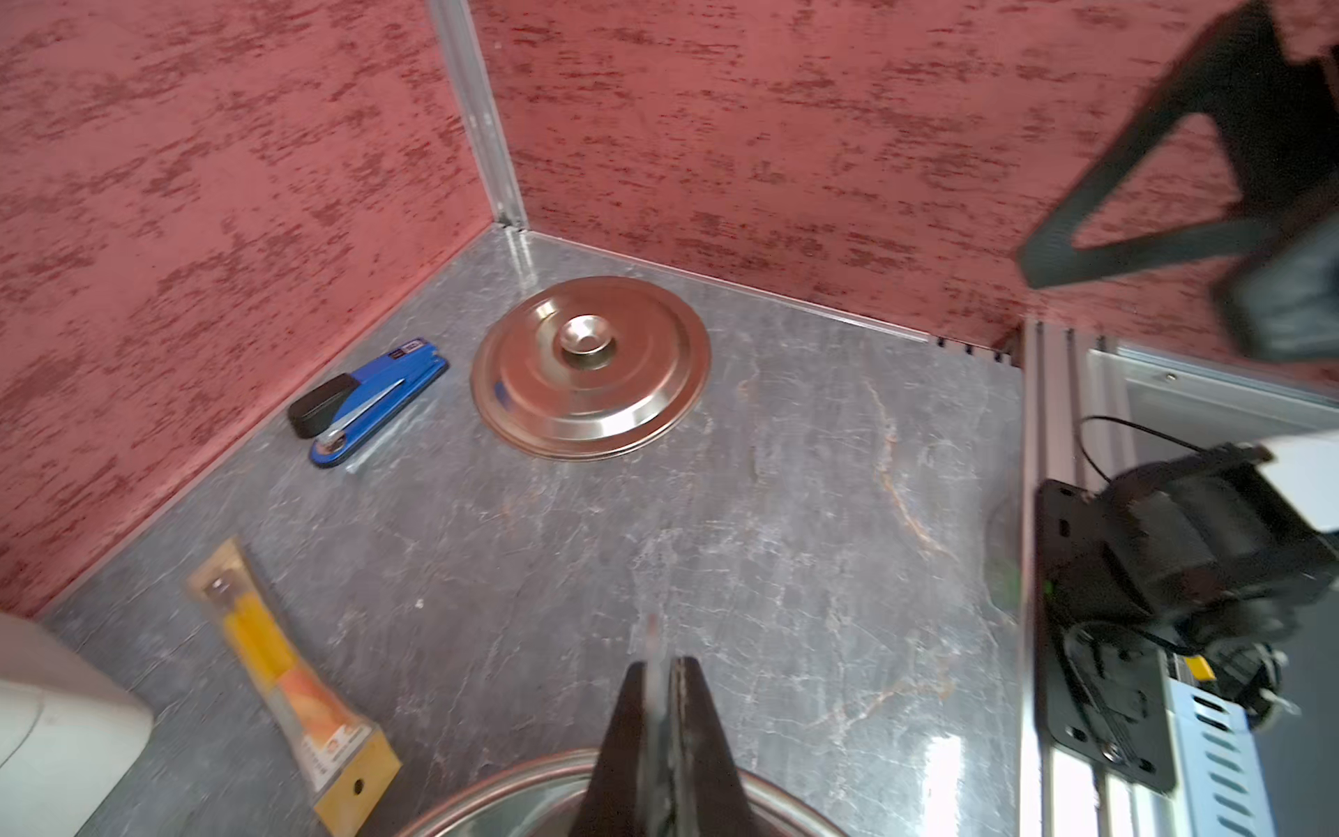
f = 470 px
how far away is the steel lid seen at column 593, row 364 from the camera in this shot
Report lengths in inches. The steel lid seen at column 593, row 364 appears at a camera distance of 19.7 inches.
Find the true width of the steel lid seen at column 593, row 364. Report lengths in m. Width-wise, the steel lid seen at column 593, row 364 comes in at 0.261 meters.
